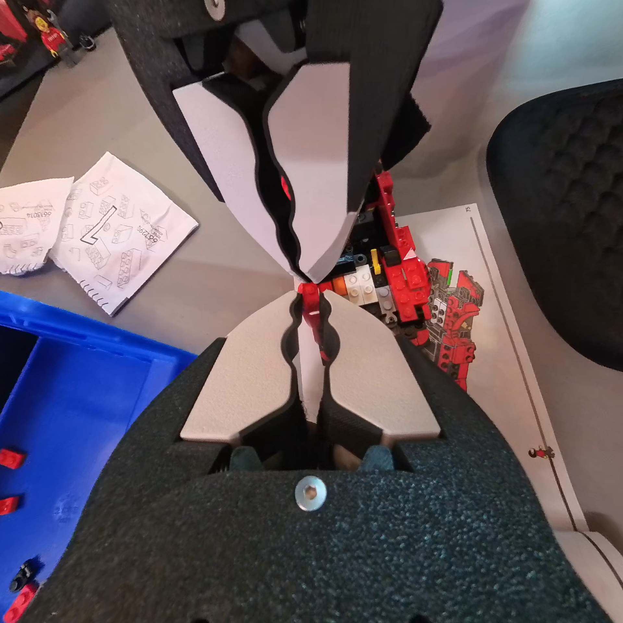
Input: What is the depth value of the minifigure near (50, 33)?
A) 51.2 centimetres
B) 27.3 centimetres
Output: B)
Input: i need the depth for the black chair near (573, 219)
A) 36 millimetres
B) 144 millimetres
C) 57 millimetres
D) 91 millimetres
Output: B)
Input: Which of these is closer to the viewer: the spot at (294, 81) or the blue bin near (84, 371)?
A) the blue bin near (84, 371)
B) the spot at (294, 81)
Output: B)
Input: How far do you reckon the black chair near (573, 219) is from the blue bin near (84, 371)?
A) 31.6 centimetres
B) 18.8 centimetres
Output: A)
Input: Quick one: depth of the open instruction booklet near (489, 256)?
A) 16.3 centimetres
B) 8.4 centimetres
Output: A)
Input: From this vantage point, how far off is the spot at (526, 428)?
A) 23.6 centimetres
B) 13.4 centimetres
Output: B)
